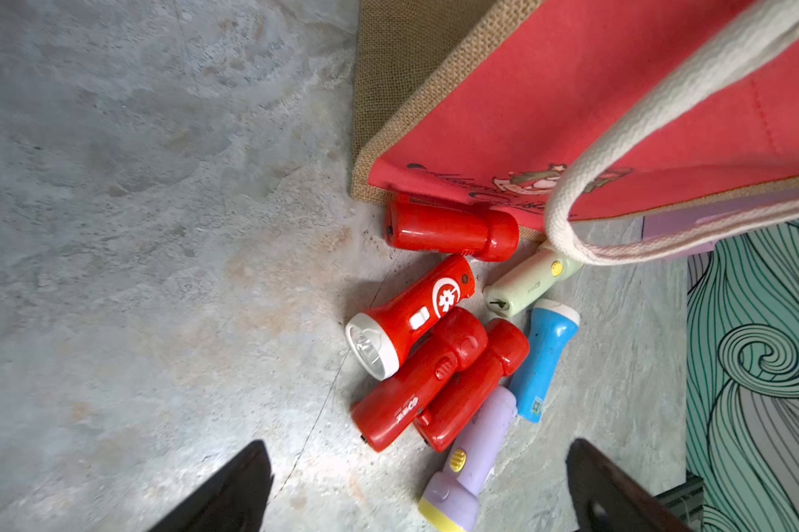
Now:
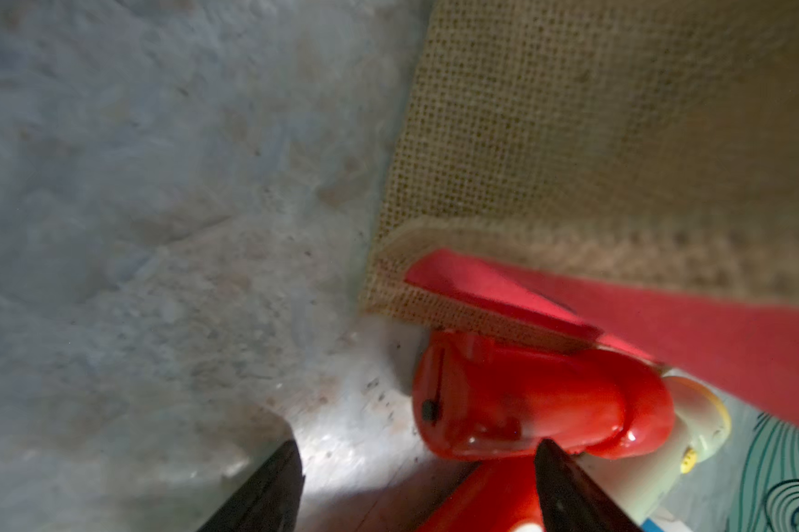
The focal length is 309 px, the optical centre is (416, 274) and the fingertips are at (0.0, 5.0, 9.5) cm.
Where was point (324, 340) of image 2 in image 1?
[341, 212]
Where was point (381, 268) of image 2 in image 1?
[357, 178]
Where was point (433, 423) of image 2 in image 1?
[391, 235]
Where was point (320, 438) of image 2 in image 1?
[348, 254]
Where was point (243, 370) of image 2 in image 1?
[314, 222]
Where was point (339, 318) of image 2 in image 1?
[345, 203]
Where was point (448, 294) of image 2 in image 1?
[392, 190]
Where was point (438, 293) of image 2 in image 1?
[387, 189]
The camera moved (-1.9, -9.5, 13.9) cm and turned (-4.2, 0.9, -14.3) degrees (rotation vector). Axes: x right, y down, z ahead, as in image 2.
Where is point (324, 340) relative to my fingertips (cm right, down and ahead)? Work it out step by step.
Same point in image 1: (341, 212)
Lens distortion: small
With the camera's turn undone = (341, 212) rotated by (4.2, -0.9, 14.3) degrees = (355, 170)
Disparity in y = 170 − 340 = -170 px
Pixels from centre = 170 − 274 = -104 px
Depth = (focal length × move down − pixels from centre × move ahead) / disparity = (309 × (-9.5) − (-104) × 13.9) / (-170) = (-2935.5 − (-1445.6)) / (-170) = -1489.9 / (-170) = 8.8 cm
Right of the camera ≈ -2.6 cm
Down from the camera ≈ 1.7 cm
Offset = (right, down, depth) − fingertips = (-2.6, 1.7, 8.8) − (0.0, 5.0, 9.5) = (-2.6, -3.3, -0.7) cm
Would the fingertips close on that exact spot? no
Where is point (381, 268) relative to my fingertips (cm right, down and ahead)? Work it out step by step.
Same point in image 1: (357, 178)
Lens distortion: small, but non-square pixels can throw off triangulation
Depth by eye ≈ 9.1 cm
Right of the camera = (x − centre x) × depth / focal length = (381 − 416) × 9.1 / 309 = -1.0 cm
Down from the camera = (y − centre y) × depth / focal length = (268 − 274) × 9.1 / 309 = -0.2 cm
Offset = (right, down, depth) − fingertips = (-1.0, -0.2, 9.1) − (0.0, 5.0, 9.5) = (-1.0, -5.2, -0.4) cm
Would the fingertips close on that exact spot? no
